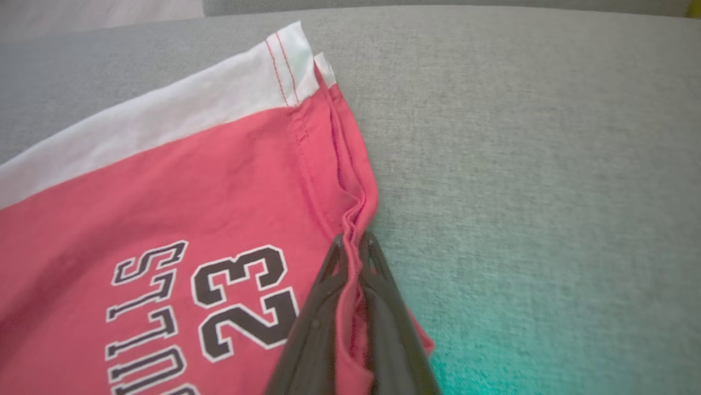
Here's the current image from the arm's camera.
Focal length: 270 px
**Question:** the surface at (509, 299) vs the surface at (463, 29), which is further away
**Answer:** The surface at (463, 29).

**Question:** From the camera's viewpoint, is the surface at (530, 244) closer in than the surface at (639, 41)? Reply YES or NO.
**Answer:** YES.

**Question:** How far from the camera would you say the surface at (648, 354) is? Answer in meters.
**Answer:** 0.081 m.

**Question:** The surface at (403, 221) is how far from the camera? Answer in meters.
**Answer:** 0.104 m.

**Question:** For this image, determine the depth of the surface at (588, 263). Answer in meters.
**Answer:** 0.093 m.

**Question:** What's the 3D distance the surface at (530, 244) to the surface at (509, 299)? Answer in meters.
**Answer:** 0.022 m.

